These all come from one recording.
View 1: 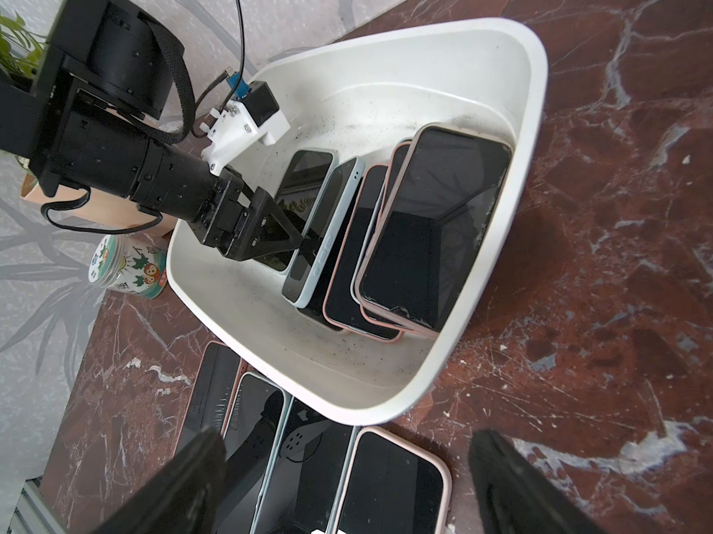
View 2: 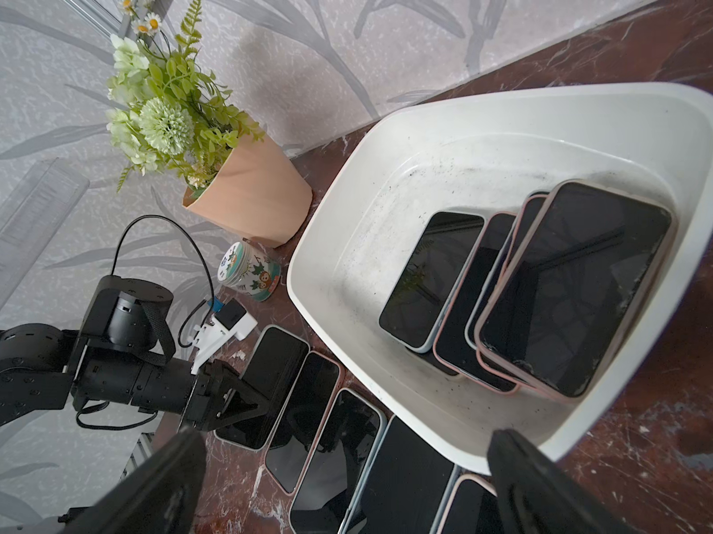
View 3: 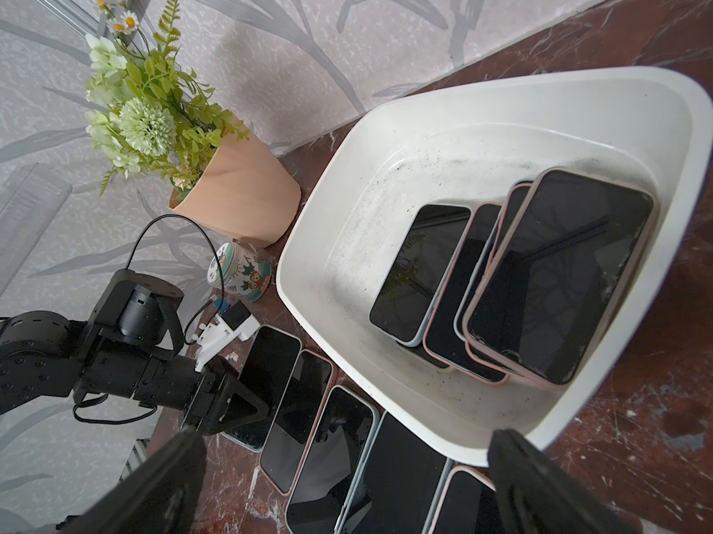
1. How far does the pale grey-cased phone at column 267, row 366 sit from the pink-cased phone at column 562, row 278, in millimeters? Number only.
398
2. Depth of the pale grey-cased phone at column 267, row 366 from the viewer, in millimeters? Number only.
462
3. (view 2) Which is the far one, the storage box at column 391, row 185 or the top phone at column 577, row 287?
storage box
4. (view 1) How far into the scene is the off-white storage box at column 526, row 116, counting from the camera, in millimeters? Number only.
180
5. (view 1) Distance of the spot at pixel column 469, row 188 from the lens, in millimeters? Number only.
237
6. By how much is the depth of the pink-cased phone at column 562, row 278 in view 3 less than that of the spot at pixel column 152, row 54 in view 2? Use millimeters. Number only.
168
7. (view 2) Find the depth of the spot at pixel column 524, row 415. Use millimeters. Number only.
246
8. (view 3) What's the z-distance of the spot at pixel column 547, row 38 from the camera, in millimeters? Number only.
372
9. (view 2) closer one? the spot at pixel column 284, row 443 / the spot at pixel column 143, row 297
spot at pixel column 143, row 297
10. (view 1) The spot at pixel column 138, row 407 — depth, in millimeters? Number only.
433
